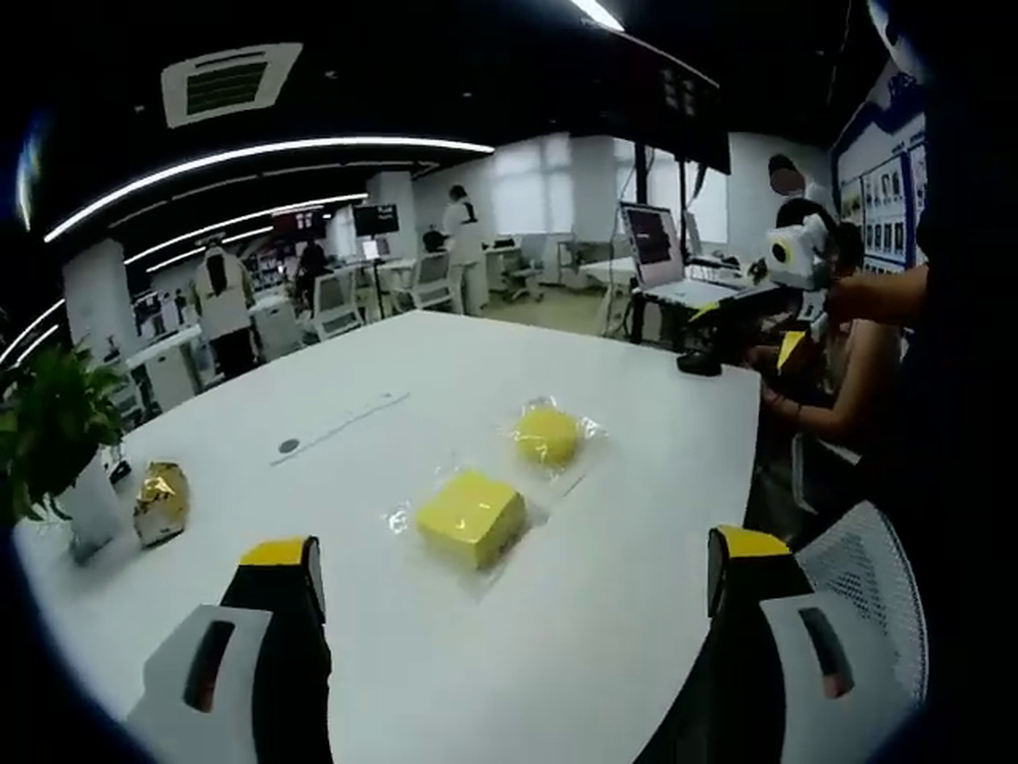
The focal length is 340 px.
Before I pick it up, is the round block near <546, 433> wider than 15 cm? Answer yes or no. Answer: no
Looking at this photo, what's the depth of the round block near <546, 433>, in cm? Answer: 40.3 cm or so.
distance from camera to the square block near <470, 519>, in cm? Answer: Somewhere near 28.4 cm.
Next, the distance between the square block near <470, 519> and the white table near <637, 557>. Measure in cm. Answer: That's roughly 16.2 cm.
